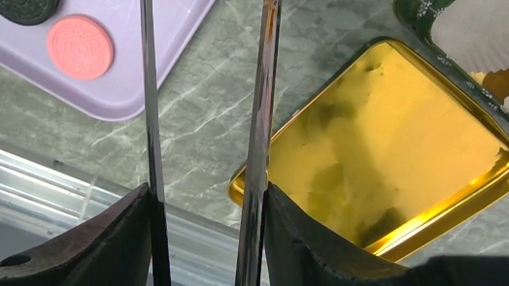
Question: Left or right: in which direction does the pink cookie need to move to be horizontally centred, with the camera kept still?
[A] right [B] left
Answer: [A]

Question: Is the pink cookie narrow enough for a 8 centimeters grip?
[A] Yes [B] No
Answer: [A]

